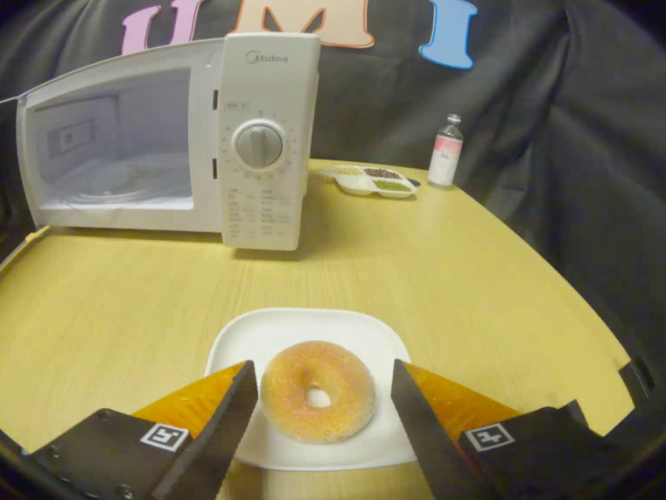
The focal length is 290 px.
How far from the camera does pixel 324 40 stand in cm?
48.1

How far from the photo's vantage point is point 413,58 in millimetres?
517

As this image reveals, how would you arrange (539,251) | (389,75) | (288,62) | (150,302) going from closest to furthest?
(288,62), (150,302), (389,75), (539,251)

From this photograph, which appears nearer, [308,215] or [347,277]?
[347,277]

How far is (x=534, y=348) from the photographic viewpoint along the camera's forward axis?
210 millimetres

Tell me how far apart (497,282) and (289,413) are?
290mm

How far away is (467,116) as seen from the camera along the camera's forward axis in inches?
24.21

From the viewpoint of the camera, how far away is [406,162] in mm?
693

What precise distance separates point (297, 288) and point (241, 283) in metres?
0.055

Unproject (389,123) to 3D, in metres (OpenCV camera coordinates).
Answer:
(0.143, -0.356, 0.627)

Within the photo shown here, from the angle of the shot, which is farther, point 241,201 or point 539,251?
point 539,251

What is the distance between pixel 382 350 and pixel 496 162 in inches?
30.73

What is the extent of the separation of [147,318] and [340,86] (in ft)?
2.127

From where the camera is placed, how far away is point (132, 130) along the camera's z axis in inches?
12.96

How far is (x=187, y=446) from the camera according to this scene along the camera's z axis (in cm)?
6.1

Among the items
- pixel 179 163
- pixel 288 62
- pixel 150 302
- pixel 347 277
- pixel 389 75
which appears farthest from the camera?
pixel 389 75

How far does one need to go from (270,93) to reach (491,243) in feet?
1.248

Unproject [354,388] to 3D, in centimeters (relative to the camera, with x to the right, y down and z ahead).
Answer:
(1.3, 9.2, 14.7)

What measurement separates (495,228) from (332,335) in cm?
39.1

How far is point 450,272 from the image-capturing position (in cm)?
31.2

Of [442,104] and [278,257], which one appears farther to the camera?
[442,104]

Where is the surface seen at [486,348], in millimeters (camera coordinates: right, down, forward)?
(139, 101, 212)

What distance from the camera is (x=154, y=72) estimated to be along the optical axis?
17.7 centimetres
